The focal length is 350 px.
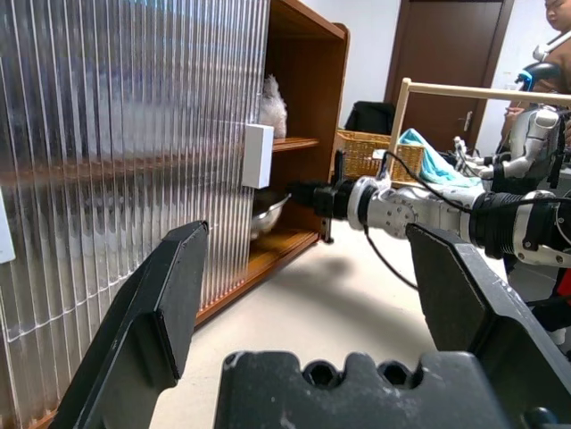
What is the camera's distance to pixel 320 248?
1.781ft

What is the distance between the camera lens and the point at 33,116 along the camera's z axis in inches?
7.06

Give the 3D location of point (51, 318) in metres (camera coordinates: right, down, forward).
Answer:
(-0.143, 0.061, 0.211)

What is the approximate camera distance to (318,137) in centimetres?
54.3

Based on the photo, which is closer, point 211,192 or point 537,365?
point 537,365

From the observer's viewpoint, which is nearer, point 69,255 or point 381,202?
point 69,255

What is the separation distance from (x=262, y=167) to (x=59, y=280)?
8.00 inches

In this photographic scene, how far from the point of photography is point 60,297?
0.213 m

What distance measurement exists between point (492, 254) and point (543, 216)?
0.059 m

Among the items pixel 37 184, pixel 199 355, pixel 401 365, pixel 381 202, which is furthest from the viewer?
pixel 381 202

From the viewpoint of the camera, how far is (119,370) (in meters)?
0.062

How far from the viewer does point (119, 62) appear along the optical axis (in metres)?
0.216

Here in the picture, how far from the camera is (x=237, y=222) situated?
370 mm

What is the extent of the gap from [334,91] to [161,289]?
0.499m

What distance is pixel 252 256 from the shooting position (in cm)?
46.0

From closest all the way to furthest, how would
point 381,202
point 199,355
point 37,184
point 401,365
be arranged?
point 401,365 → point 37,184 → point 199,355 → point 381,202

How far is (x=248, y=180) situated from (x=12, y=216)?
0.693ft

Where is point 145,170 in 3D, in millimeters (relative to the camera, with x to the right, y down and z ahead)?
(-101, -34, 251)

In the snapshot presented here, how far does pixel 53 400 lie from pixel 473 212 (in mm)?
384

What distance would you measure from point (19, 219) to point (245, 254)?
23.7 centimetres

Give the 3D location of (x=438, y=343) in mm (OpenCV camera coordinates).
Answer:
(39, 32, 88)

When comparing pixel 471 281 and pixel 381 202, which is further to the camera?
pixel 381 202

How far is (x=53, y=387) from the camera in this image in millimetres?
221
